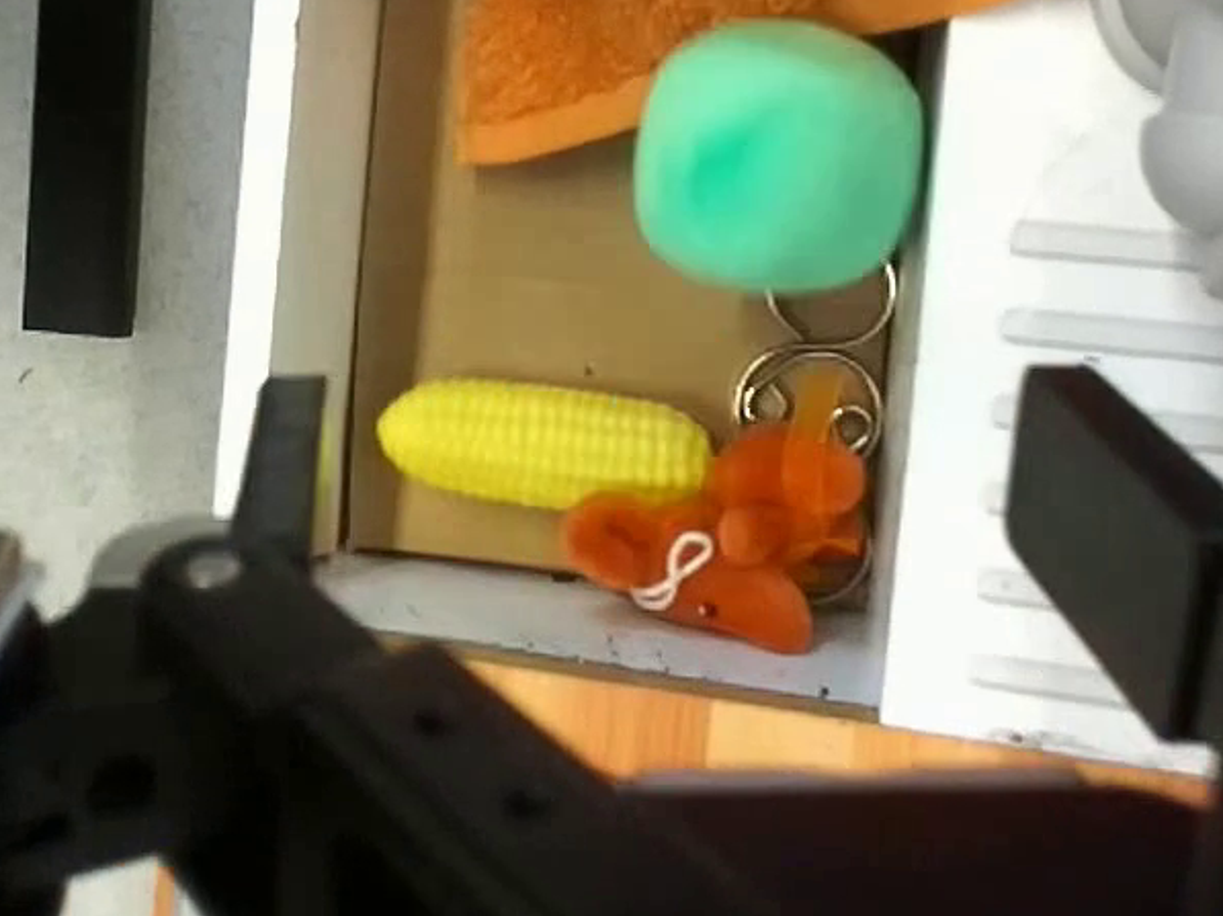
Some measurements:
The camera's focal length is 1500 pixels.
Question: How far away from the viewer does the yellow corn cob at x=494, y=439 sit? I need it in cm.
Answer: Roughly 38.4 centimeters

Question: The yellow corn cob at x=494, y=439 width? I need it in cm.
Answer: Roughly 3.2 centimeters

Question: What's your best estimate of how long the yellow corn cob at x=494, y=439 is? I need it in cm.
Answer: Roughly 8.6 centimeters

